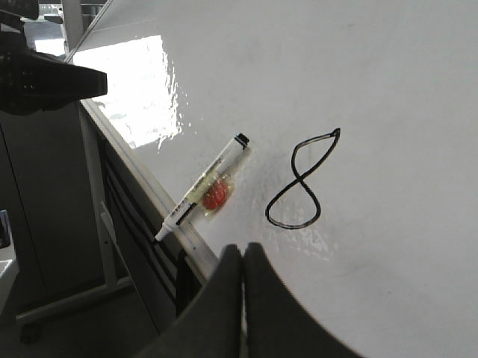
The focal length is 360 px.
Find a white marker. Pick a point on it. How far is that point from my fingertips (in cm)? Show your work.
Where the fingertips would meet: at (244, 270), depth ≈ 11.7 cm
White marker: at (237, 143), depth ≈ 34.7 cm
Forward = object depth − fingertip depth = 34.7 − 11.7 = 23.0 cm
Right of the fingertips ≈ -0.5 cm
Down from the fingertips ≈ -5.8 cm
Straight-line distance = √(forward² + right² + down²) = √(23.0² + (-0.5)² + (-5.8)²) = 23.7 cm
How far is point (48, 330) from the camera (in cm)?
128.6
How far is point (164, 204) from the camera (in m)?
0.410
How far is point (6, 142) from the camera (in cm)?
91.9
